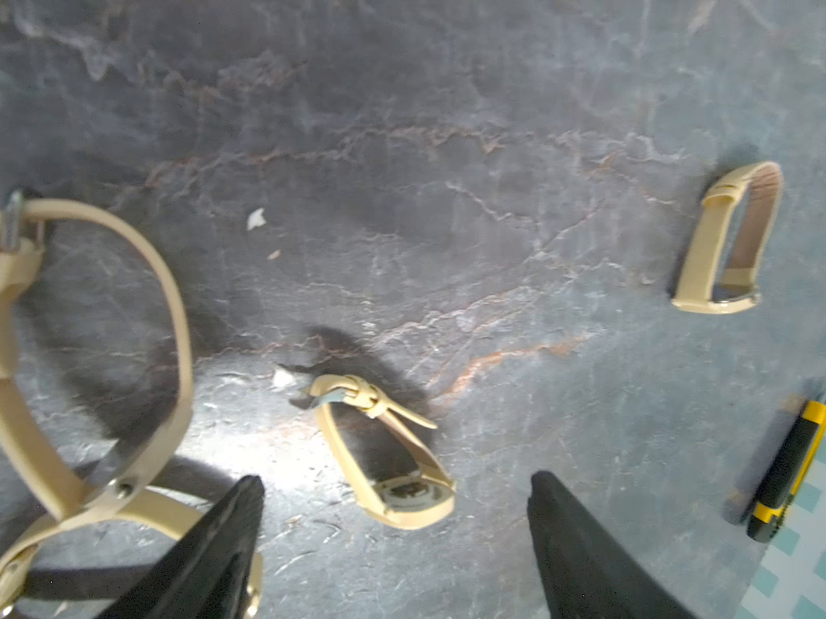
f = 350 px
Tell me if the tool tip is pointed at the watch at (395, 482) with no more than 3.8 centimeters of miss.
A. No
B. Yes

A.

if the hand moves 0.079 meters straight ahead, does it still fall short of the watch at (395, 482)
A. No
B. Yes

A.

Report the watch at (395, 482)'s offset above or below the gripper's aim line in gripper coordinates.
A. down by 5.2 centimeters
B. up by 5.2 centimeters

A.

